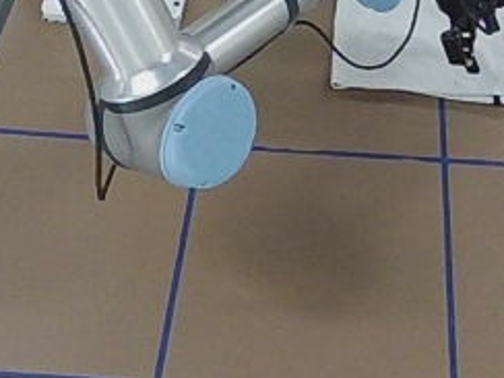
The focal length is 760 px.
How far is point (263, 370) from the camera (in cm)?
103.4
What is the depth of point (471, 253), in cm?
114.2
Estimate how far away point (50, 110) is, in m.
1.296
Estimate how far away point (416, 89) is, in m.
1.314
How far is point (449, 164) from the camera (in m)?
1.237
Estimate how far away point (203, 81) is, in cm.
74.6
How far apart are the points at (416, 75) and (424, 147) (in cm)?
14.6
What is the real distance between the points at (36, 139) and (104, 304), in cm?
33.8
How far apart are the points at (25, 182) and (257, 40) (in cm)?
47.6
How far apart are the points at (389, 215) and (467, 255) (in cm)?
13.2
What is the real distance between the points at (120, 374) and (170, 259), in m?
0.184
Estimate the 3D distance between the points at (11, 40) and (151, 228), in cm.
49.2
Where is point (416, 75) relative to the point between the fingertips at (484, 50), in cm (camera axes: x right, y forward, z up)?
-9.6, 9.4, -2.8
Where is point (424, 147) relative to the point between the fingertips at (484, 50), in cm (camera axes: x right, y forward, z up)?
-9.3, 2.4, -15.6
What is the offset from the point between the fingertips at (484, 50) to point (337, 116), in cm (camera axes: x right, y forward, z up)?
-23.4, 6.0, -10.2
